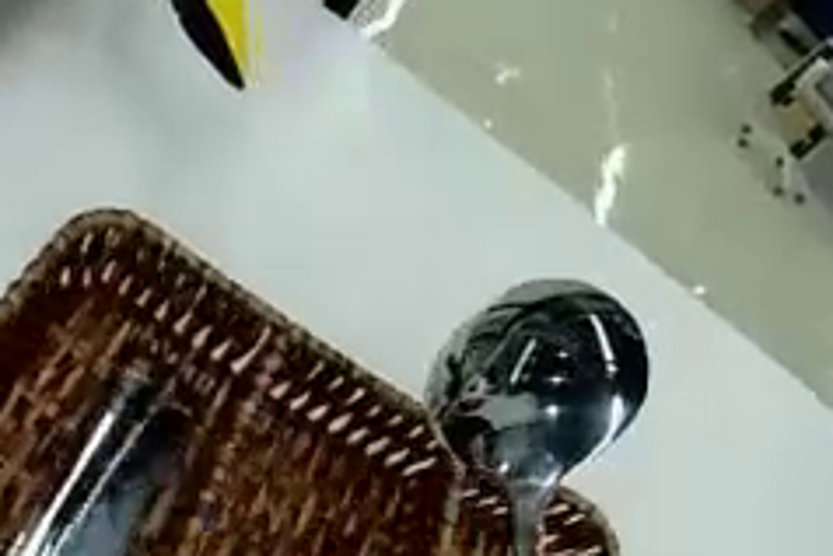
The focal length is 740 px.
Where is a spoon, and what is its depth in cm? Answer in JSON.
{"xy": [537, 382], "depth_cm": 13.4}
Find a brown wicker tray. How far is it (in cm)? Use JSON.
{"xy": [320, 508], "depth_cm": 26.3}
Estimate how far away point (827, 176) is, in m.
4.38
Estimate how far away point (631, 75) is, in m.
3.50
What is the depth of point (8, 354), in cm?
19.5
